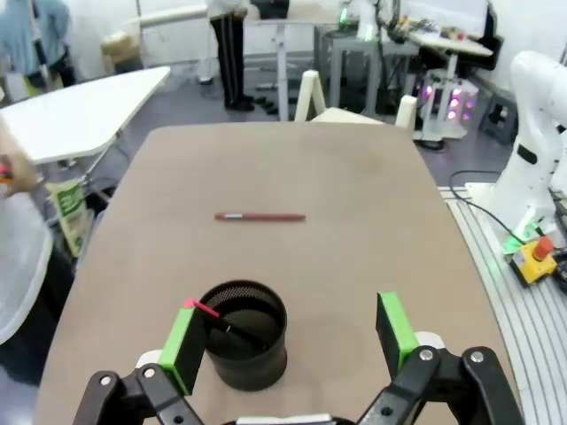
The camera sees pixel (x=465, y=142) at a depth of 2.480 m.
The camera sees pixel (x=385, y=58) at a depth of 2.320 m.
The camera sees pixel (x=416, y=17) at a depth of 2.067 m.
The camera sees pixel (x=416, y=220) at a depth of 0.491 m.
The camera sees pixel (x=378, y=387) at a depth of 0.310 m.
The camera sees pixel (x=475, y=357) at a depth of 0.087 m.
